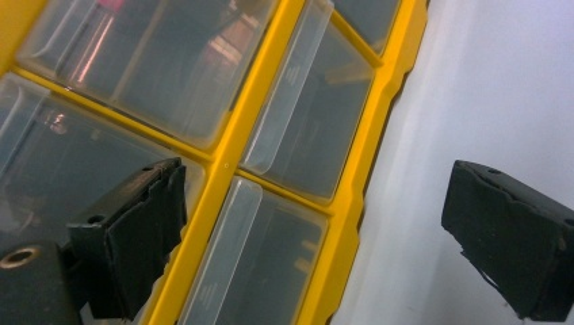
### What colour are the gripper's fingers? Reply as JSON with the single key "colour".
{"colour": "black"}

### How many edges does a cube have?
A cube has 12 edges.

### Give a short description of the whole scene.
A gripper with two dark fingers is held over a yellow-framed organizer that has several clear, see-through compartments. The organizer runs diagonally across the left and middle of the view. To its right is a plain, pale surface.

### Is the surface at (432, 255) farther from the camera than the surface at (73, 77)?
yes

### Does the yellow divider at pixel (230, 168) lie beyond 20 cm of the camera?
no

